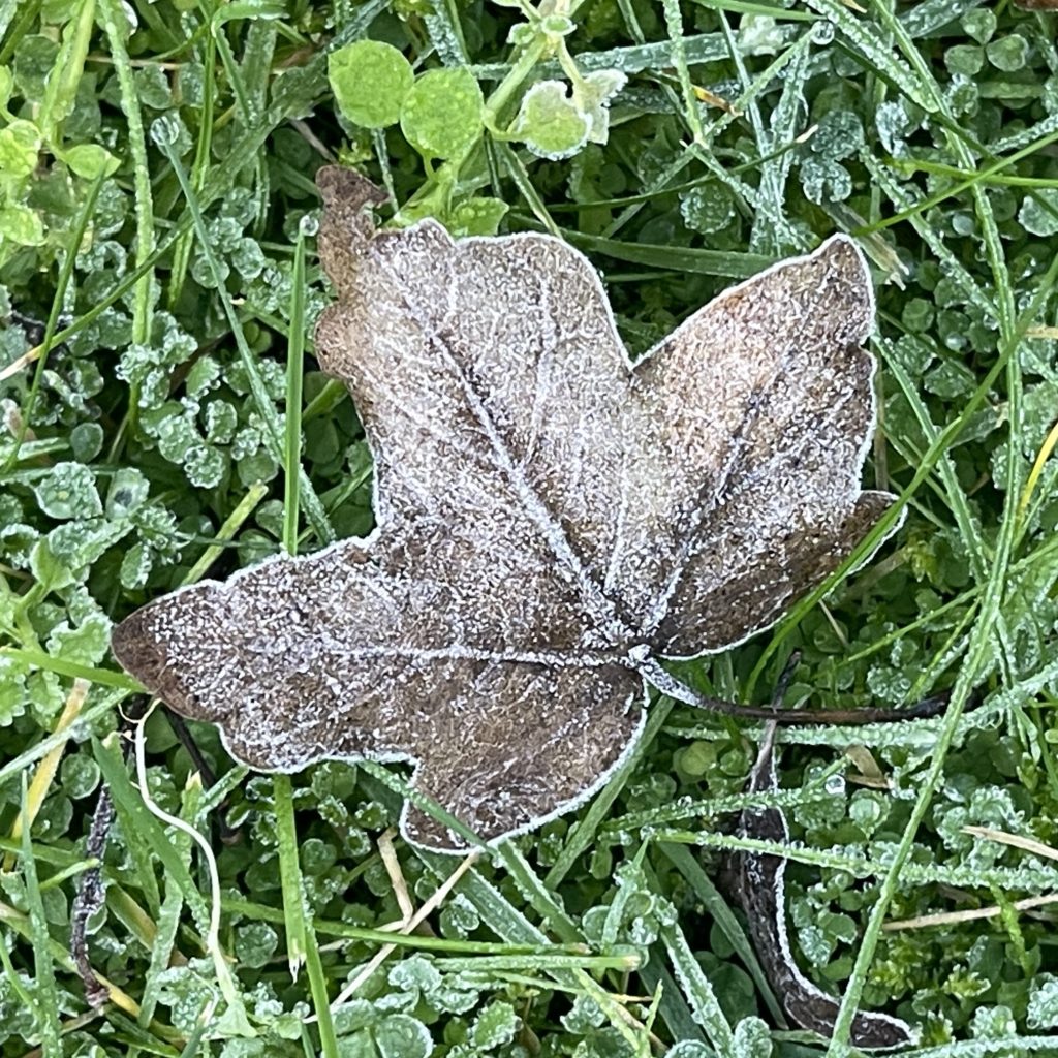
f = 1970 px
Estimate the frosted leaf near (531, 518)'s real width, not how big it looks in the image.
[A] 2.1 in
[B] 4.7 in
[A] 2.1 in
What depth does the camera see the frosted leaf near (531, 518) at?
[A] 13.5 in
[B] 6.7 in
[B] 6.7 in
